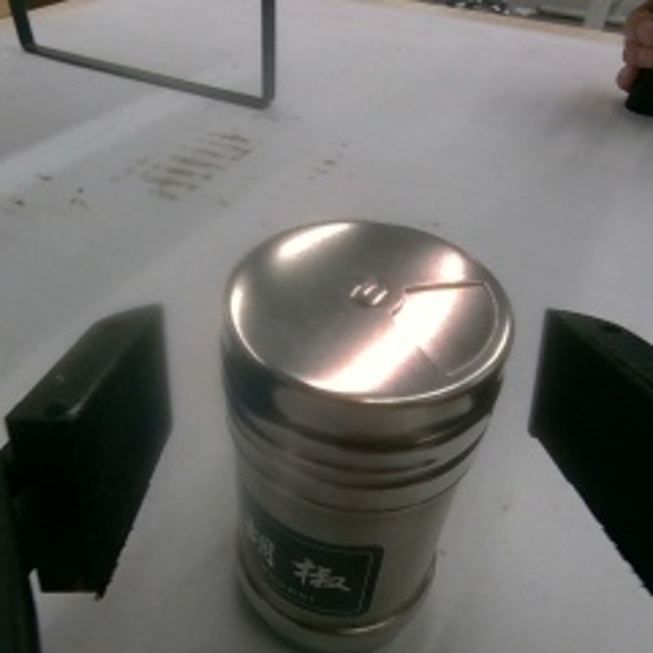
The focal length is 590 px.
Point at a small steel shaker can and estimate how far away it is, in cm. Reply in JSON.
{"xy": [368, 333], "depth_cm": 7.9}
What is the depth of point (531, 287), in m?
0.217
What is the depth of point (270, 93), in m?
0.334
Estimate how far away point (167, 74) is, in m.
0.378
